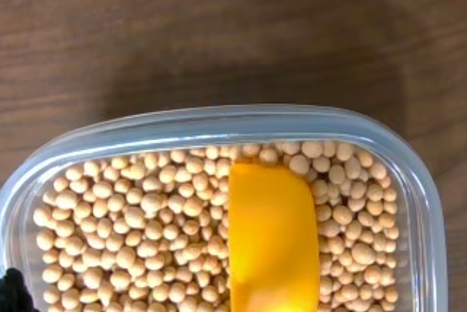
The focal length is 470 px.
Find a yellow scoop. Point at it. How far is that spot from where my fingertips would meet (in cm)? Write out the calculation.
Where the fingertips would meet: at (256, 311), depth ~ 9.5 cm
Yellow scoop: at (272, 220), depth ~ 16.6 cm
Ahead = object depth - fingertip depth = 16.6 - 9.5 = 7.1 cm
Right of the fingertips ~ 0.6 cm
Down from the fingertips ~ -0.6 cm
Distance = sqrt(ahead**2 + right**2 + down**2) = sqrt(7.1**2 + 0.6**2 + (-0.6)**2) = 7.2 cm
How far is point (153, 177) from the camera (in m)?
0.176
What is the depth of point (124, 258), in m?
0.176
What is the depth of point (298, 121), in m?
0.162
